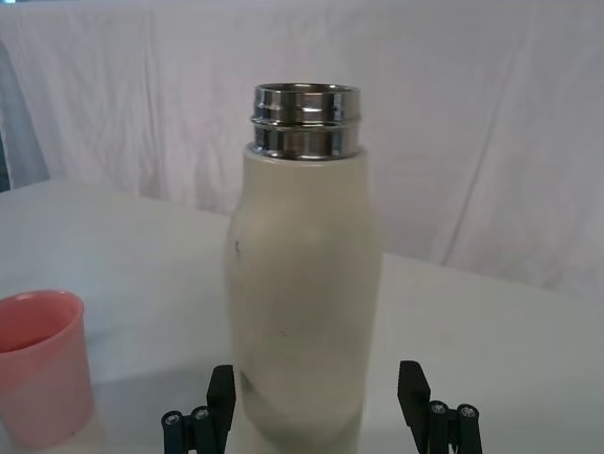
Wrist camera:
Prompt: Estimate how far from the lens the thermos at (303, 300) is. Report lengths in centimetres.
Response: 14 cm

Prompt: Depth reading at the spot at pixel (279, 107)? Report lengths in centimetres.
Response: 14 cm

Prompt: how far away is the spot at pixel (134, 447) from the camera in this shot
Report lengths in centimetres.
Response: 26 cm

Prompt: How far from the camera would you say the spot at pixel (324, 106) is? Report lengths in centimetres.
Response: 14 cm

Prompt: At what distance from the camera does the spot at pixel (94, 398) appear? Report lengths in centimetres.
Response: 29 cm

Prompt: Could you tell me how far apart the spot at pixel (324, 106) and the thermos at (303, 300) really are? Report lengths in centimetres.
Response: 7 cm

